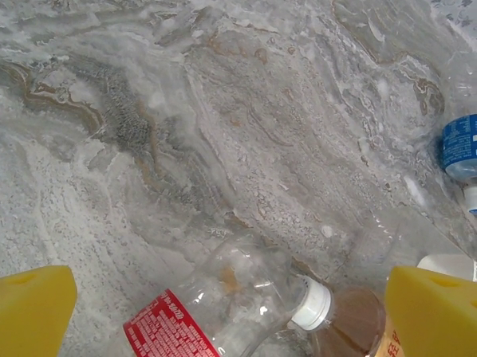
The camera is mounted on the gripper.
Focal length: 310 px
[request] First claim: the blue-labelled bottle at pixel (462, 146) is nearer the camera than the amber bottle at pixel (357, 320). Second claim: the amber bottle at pixel (357, 320) is nearer the camera than the blue-labelled bottle at pixel (462, 146). Which is false, the second claim or the first claim?
[reply] the first claim
[request] If the blue-labelled bottle at pixel (462, 146) started tipping sideways toward the amber bottle at pixel (357, 320), which side of the blue-labelled bottle at pixel (462, 146), right or left as the camera sees it, would need a brace?
[reply] left
[request] If a detector's box for the amber bottle at pixel (357, 320) landed squarely on the blue-labelled bottle at pixel (462, 146), is the box displaced to the right or left of where it belongs?
[reply] right
[request] Trimming the image from the bottom edge upward, which of the amber bottle at pixel (357, 320) or the blue-labelled bottle at pixel (462, 146) stays visible longer?
[reply] the blue-labelled bottle
[request] Ranked by vertical place in the image, with rank 1 nearest the top edge, which of the amber bottle at pixel (357, 320) or the blue-labelled bottle at pixel (462, 146) has the lower-numbered rank?
[reply] the blue-labelled bottle
